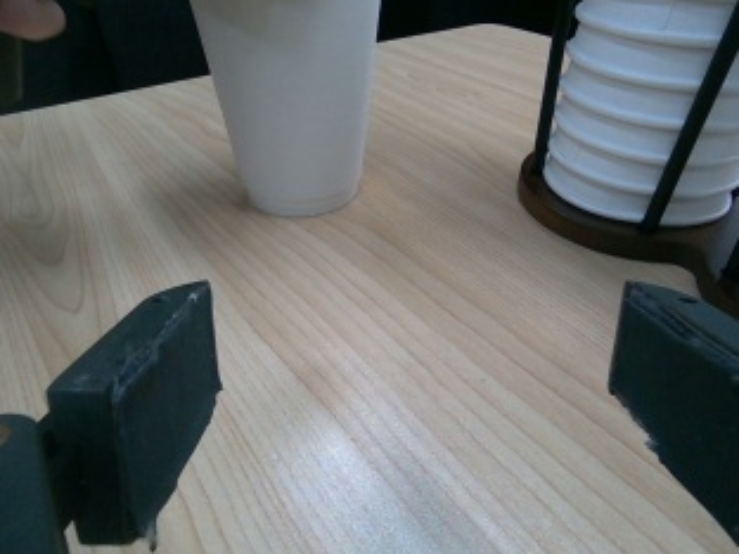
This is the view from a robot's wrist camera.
**I'd like the distance from the camera to pixel <318, 514>. (in mm)**
137 mm

**Let me know the depth of pixel <1, 221>. (in mm)**
256 mm

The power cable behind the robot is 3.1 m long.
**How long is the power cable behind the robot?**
3.1 m

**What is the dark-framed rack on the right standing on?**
the table

**camera to the cup at <290, 95> distance pls
(in mm)**
216 mm

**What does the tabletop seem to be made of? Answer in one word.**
wood

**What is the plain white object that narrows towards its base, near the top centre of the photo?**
a cup

**What's the extra depth of pixel <48, 138> beyond pixel <389, 382>, in mm?**
164 mm

